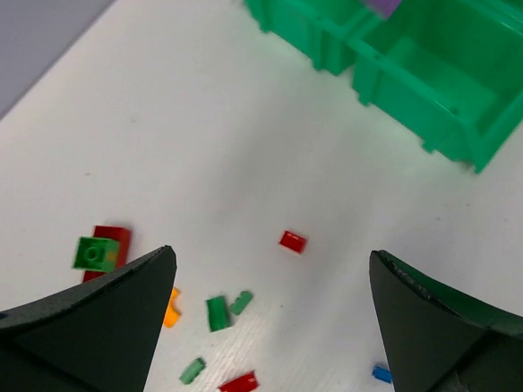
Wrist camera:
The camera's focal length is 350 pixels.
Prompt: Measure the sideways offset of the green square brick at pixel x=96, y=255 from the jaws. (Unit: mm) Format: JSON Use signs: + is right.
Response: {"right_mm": -179}

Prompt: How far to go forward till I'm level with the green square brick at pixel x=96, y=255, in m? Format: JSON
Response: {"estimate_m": 0.100}

